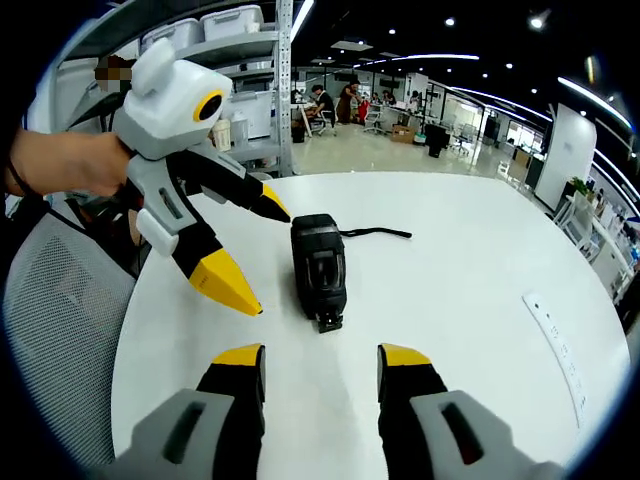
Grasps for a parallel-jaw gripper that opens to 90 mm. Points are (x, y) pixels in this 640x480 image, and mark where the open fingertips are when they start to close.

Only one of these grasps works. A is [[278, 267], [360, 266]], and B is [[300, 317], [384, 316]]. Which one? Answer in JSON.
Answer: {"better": "A", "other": "misses"}

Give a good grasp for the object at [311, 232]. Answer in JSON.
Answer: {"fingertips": [[285, 269], [353, 260]]}

